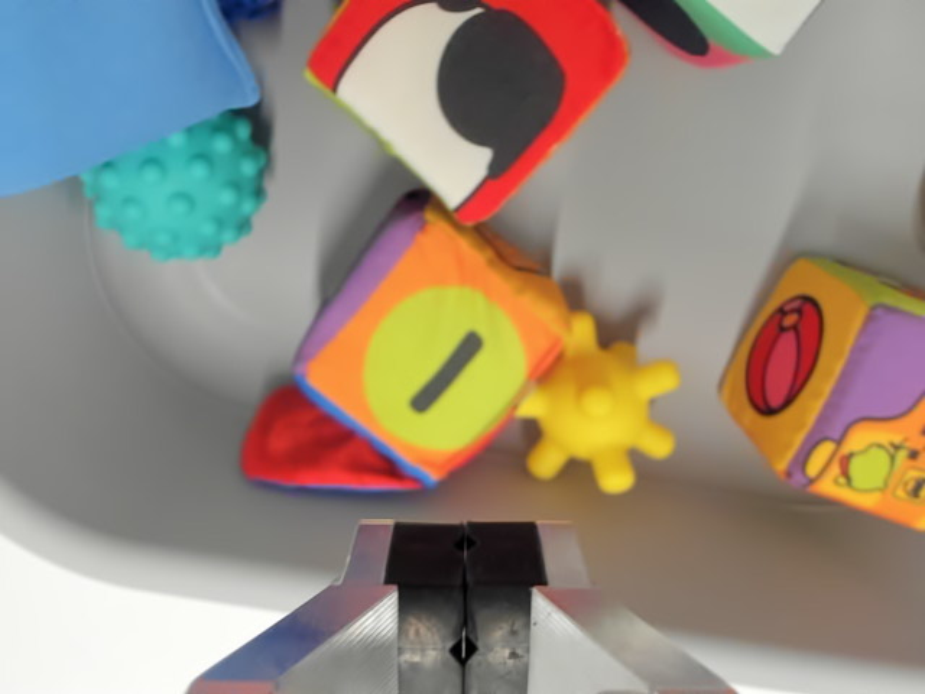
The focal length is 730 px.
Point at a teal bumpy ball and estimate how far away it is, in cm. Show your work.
Position in the image: (181, 198)
Endpoints: (113, 229), (265, 165)
Size in the image = √((265 - 113)² + (229 - 165)²) = 165 px
True size ≈ 6.1 cm
Distance = focal length × true size / size in the image = 730 × 6.1 / 165 = 27.0 cm
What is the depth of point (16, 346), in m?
0.272
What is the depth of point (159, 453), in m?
0.293
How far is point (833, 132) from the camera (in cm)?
31.1
